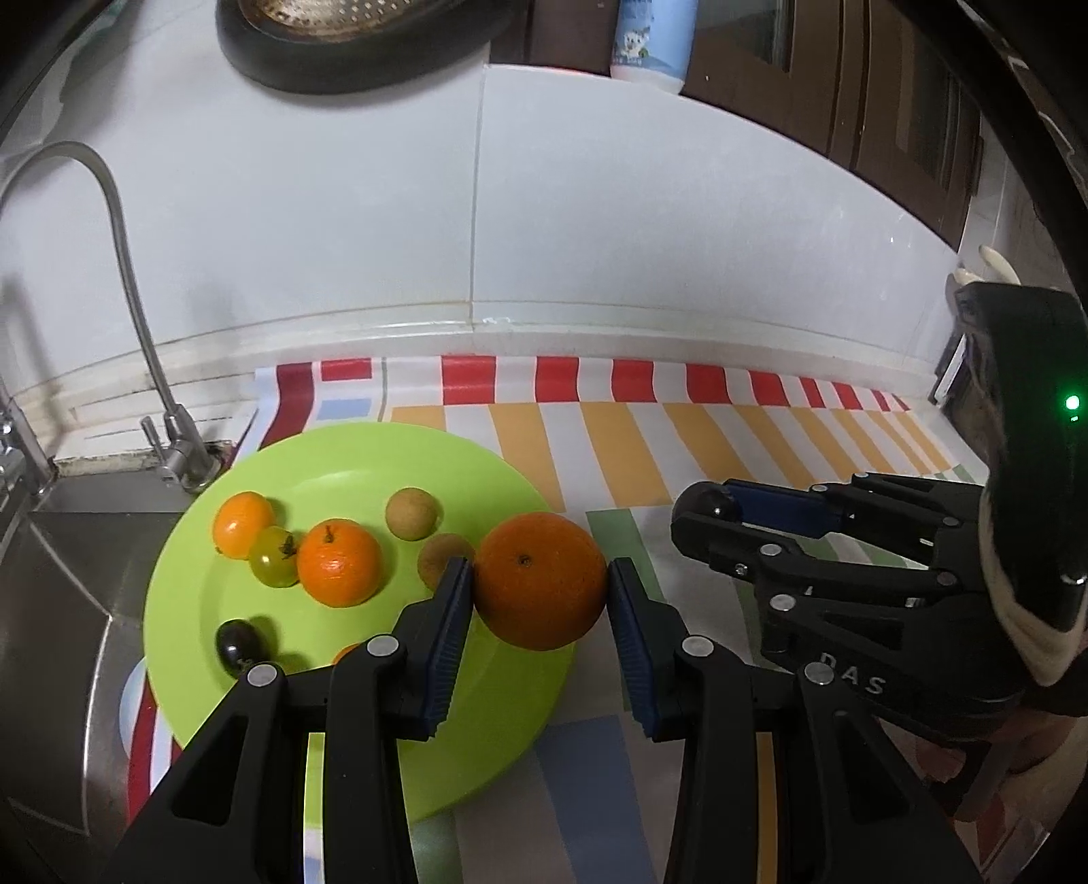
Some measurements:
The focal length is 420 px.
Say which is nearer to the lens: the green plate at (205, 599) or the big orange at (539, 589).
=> the big orange
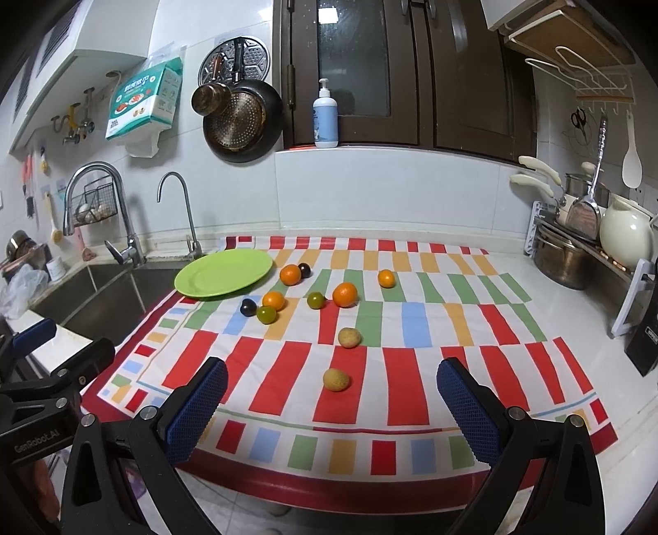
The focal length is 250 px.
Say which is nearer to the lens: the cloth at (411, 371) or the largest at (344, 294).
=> the cloth
